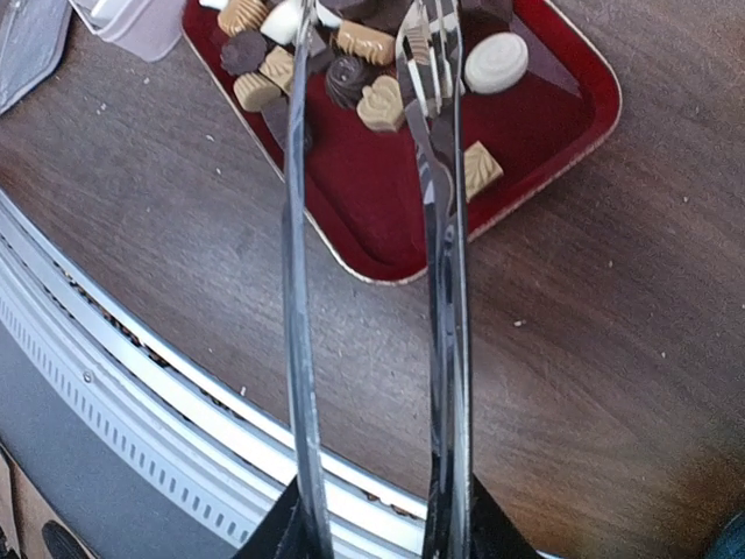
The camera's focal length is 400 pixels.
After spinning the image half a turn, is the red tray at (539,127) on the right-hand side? No.
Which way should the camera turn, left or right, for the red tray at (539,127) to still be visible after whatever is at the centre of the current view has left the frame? Right.
